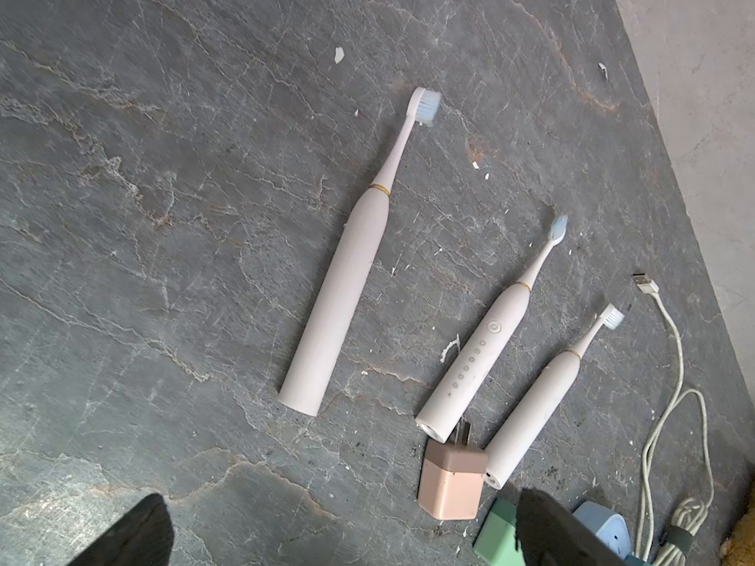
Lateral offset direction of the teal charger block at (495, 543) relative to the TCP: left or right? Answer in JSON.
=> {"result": "right"}
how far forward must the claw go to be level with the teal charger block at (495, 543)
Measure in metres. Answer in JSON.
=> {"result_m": 0.122}
